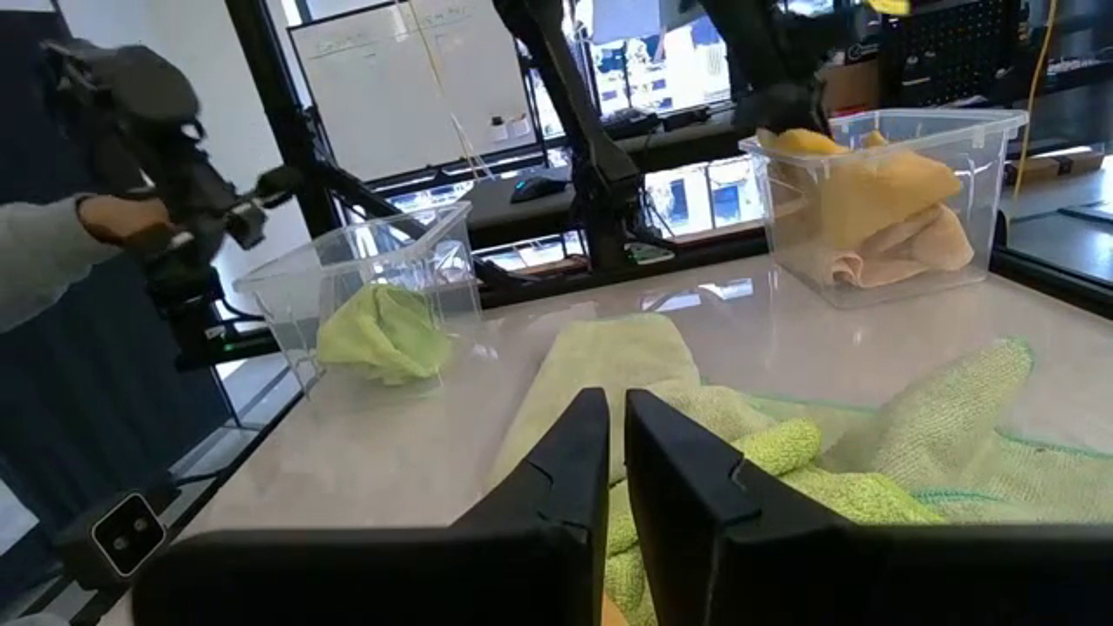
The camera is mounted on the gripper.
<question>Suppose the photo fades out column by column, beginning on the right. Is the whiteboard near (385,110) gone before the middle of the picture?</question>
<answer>no</answer>
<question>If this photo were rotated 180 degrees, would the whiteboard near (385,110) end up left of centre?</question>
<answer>no</answer>
